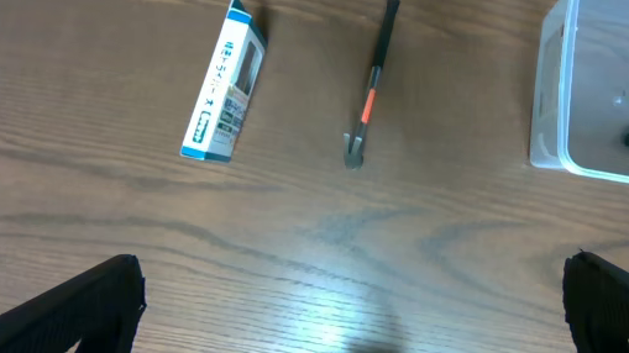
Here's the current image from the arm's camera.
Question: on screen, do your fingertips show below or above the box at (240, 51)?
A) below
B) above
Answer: A

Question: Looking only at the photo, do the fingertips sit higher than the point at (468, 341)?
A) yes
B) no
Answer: A

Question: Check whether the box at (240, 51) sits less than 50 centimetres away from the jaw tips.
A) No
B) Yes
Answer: B

